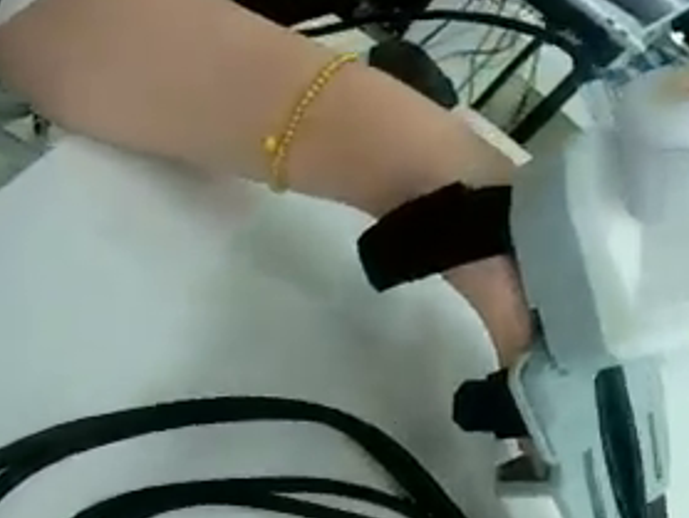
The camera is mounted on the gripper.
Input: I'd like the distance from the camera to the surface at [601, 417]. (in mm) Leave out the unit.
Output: 154
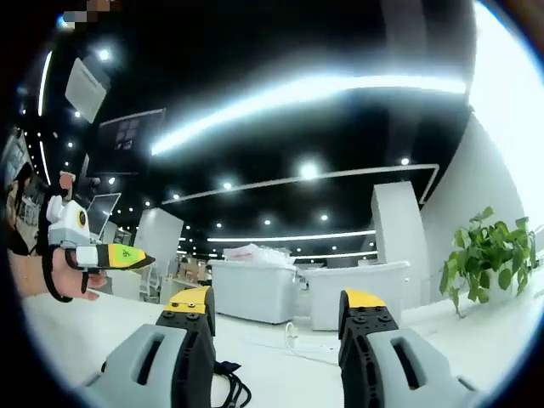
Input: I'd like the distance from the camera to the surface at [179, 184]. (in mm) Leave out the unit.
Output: 3784
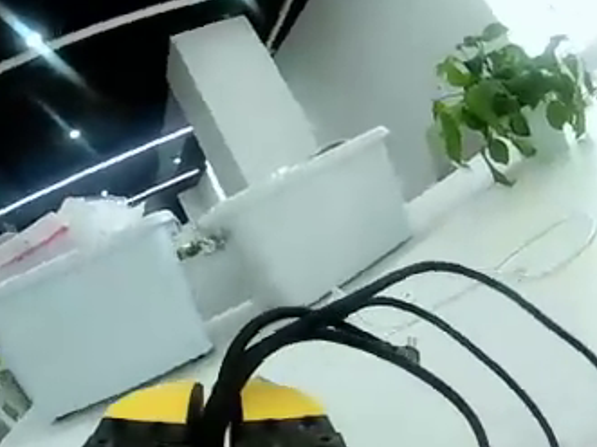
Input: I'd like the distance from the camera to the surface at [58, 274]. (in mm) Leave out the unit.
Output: 536
